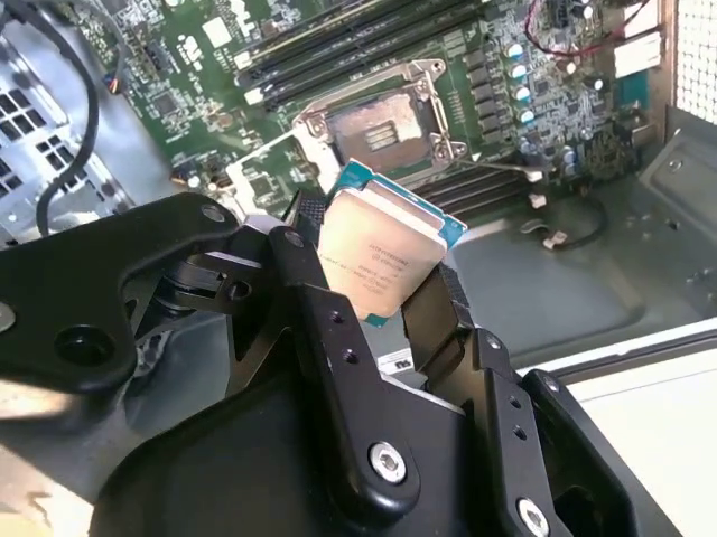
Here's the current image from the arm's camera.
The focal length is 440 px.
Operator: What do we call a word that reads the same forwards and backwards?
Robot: It is called a palindrome.
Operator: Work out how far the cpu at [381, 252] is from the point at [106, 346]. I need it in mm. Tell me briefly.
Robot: They're about 95mm apart.
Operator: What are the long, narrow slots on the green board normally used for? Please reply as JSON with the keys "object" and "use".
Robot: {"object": "memory slots", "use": "holding RAM modules"}
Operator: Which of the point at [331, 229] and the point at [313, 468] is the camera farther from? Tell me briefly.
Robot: It's the point at [331, 229].
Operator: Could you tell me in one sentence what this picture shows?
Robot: A black gripper holds a square processor chip above a green circuit board inside an open computer case.
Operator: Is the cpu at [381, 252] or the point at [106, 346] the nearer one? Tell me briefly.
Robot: Going with the point at [106, 346].
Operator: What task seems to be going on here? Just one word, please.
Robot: Assembly
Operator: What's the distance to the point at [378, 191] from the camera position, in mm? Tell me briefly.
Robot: 135mm.
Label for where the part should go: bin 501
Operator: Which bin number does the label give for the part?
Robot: Bin 501
